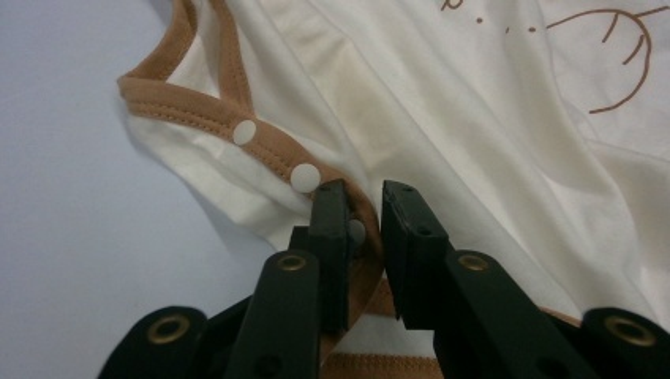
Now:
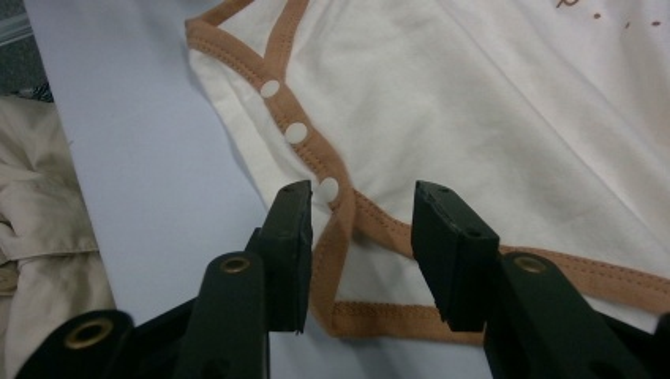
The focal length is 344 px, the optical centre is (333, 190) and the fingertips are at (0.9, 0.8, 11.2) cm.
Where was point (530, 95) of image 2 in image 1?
[416, 114]
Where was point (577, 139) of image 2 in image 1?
[464, 161]
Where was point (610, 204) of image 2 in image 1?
[495, 234]
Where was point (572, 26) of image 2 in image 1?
[457, 30]
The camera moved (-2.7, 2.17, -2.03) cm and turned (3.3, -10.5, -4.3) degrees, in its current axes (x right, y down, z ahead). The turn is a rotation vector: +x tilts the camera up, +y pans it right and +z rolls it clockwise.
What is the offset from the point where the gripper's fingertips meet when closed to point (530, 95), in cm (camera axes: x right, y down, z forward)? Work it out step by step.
Same point in image 1: (416, 114)
Lens distortion: small
Corrected for the turn = (416, 114) rotated by (-3.3, 10.5, 4.3) degrees = (490, 140)
Disparity in y = 140 - 95 = 45 px
Pixels from centre = 140 - 190 = -50 px
Depth = (focal length * move down - pixels from centre * move ahead) / disparity = (344 * 2.17 - (-50) * (-2.03)) / 45 = (746.48 - 101.5) / 45 = 644.98 / 45 = 14.3 cm
Right of the camera = (x - centre x) * depth / focal length = (530 - 333) * 14.3 / 344 = 8.2 cm
Down from the camera = (y - centre y) * depth / focal length = (95 - 190) * 14.3 / 344 = -3.9 cm
From the fingertips = (right, down, depth) - fingertips = (8.2, -3.9, 14.3) - (0.9, 0.8, 11.2) = (7.3, -4.7, 3.1) cm
Would the fingertips close on that exact spot? no
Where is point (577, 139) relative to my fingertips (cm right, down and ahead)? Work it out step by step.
Same point in image 1: (464, 161)
Lens distortion: small
Corrected for the turn = (464, 161) rotated by (-3.3, 10.5, 4.3) degrees = (543, 192)
Disparity in y = 192 - 139 = 53 px
Pixels from centre = 192 - 190 = 2 px
Depth = (focal length * move down - pixels from centre * move ahead) / disparity = (344 * 2.17 - 2 * (-2.03)) / 53 = (746.48 - (-4.06)) / 53 = 750.54 / 53 = 14.2 cm
Right of the camera = (x - centre x) * depth / focal length = (577 - 333) * 14.2 / 344 = 10.1 cm
Down from the camera = (y - centre y) * depth / focal length = (139 - 190) * 14.2 / 344 = -2.1 cm
From the fingertips = (right, down, depth) - fingertips = (10.1, -2.1, 14.2) - (0.9, 0.8, 11.2) = (9.2, -2.9, 3.0) cm
Would the fingertips close on that exact spot? no
